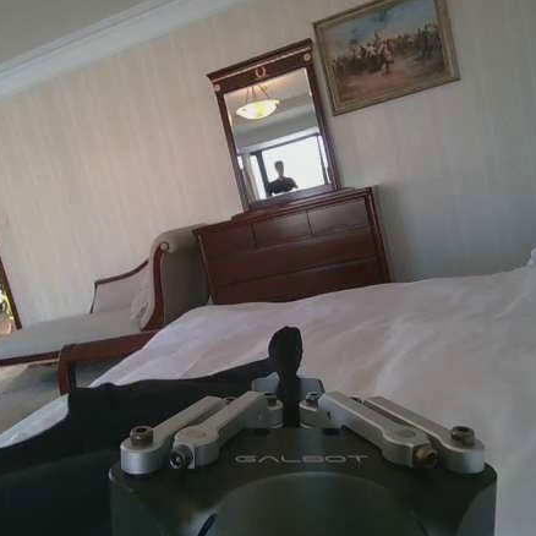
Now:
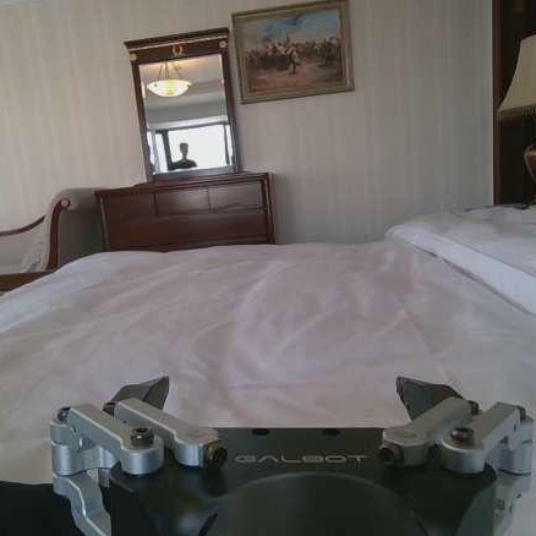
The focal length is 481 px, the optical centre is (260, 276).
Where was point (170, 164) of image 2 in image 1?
[267, 185]
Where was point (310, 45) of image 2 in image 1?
[403, 39]
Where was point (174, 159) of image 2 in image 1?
[270, 179]
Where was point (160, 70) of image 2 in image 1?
[247, 94]
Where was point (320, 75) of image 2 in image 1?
[418, 69]
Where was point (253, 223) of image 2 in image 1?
[360, 243]
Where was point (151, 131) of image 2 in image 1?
[244, 155]
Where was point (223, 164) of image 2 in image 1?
[321, 182]
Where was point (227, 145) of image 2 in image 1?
[323, 157]
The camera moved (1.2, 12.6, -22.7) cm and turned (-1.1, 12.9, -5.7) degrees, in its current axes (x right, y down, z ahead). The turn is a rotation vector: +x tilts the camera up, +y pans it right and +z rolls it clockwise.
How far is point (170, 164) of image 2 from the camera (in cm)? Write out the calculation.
Same point in image 1: (267, 185)
Lens distortion: small
Without the rotation = (267, 185) rotated by (1.1, -12.9, 5.7) degrees = (167, 169)
Shift in y = 169 - 164 = 5 px, too small to triangulate
Estimated depth: about 354.9 cm
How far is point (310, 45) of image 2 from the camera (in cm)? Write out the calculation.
Same point in image 1: (403, 39)
Lens distortion: small
Without the rotation = (403, 39) rotated by (1.1, -12.9, 5.7) degrees = (314, 48)
Shift in x = 314 - 310 = 4 px, too small to triangulate
Estimated depth: about 331.9 cm
